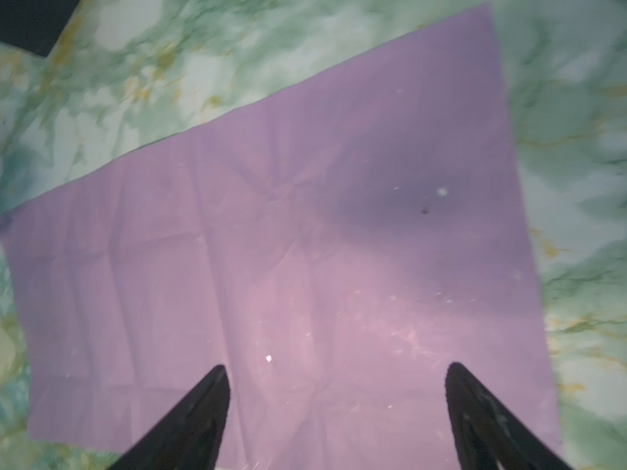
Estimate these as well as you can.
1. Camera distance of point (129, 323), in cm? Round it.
26cm
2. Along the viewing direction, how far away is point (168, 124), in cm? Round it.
22cm
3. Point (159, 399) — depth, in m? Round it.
0.25m
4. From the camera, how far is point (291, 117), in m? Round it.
0.18m
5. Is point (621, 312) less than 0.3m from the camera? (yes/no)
yes
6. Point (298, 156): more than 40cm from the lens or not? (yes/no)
no
